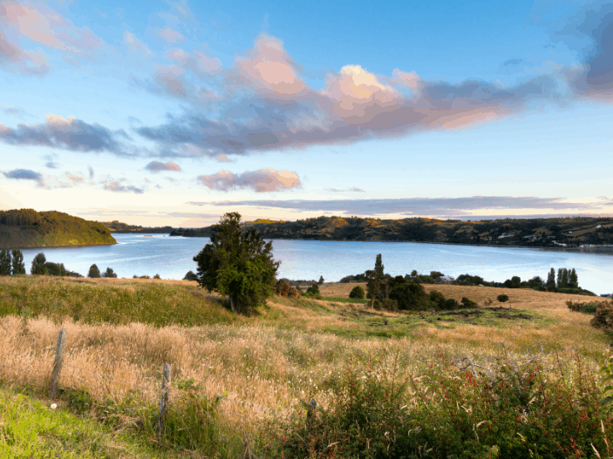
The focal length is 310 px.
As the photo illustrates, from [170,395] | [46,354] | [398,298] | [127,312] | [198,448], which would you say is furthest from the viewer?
[398,298]

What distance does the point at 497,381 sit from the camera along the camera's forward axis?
4611 millimetres

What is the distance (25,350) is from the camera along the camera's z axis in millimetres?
7722

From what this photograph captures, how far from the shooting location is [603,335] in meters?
20.7

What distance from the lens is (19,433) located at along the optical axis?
3821mm

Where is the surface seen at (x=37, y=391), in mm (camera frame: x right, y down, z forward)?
(-5114, 3106, 5952)

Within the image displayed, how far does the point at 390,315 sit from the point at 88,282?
109 ft

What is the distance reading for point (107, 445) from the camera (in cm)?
390

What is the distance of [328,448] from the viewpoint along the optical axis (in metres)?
3.49

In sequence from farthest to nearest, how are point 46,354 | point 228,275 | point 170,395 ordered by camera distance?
1. point 228,275
2. point 46,354
3. point 170,395

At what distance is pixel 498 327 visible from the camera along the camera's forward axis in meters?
24.0

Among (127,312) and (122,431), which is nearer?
(122,431)

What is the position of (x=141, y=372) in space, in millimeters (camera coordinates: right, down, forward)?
(-3520, 3074, 6686)

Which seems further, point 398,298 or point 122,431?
point 398,298

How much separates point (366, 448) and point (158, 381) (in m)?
4.49

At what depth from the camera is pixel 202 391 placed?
5.49m

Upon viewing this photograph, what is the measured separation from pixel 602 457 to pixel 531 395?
4.79 ft

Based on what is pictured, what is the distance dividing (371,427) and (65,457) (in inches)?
135

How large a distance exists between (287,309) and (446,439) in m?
33.8

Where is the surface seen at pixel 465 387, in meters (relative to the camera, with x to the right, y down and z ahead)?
(2.34, 2.34, 4.64)

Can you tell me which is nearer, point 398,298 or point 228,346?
point 228,346

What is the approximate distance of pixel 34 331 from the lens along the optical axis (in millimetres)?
10053

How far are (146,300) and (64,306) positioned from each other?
16.9ft
